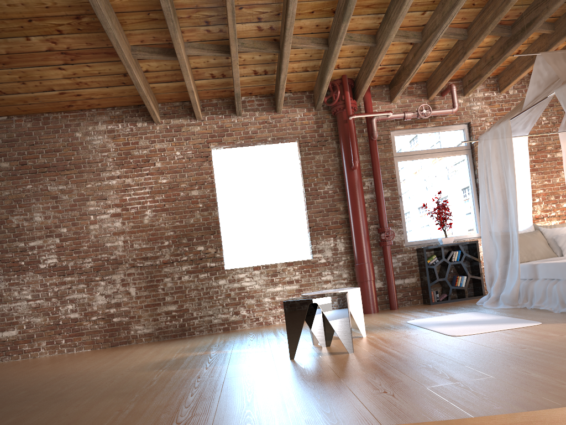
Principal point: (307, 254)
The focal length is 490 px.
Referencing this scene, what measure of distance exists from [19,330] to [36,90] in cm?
319

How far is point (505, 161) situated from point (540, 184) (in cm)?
246

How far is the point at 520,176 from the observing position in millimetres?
6237

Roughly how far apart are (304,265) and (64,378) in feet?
11.7

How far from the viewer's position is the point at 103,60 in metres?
5.66

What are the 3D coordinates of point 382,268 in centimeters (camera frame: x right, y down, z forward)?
(113, 21, 730)

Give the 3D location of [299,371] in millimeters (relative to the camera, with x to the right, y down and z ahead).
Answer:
(-54, 842, 3517)

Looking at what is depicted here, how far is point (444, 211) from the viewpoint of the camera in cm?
713

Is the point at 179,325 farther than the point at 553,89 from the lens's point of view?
Yes

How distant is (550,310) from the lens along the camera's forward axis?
16.0 ft

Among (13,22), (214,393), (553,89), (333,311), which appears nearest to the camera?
(214,393)

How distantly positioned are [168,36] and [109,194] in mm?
2518

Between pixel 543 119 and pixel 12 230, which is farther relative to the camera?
pixel 543 119

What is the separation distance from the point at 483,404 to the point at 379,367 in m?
1.13

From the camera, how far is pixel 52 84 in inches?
239

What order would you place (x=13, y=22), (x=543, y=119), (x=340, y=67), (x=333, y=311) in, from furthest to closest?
(x=543, y=119) > (x=340, y=67) > (x=13, y=22) > (x=333, y=311)

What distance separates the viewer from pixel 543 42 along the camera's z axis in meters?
6.45

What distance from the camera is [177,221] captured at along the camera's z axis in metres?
6.98

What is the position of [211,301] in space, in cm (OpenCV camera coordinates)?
(-136, 67, 698)

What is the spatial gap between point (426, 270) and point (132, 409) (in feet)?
16.3

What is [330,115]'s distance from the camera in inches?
288

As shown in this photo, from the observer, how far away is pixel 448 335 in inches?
167

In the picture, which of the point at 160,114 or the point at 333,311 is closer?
the point at 333,311
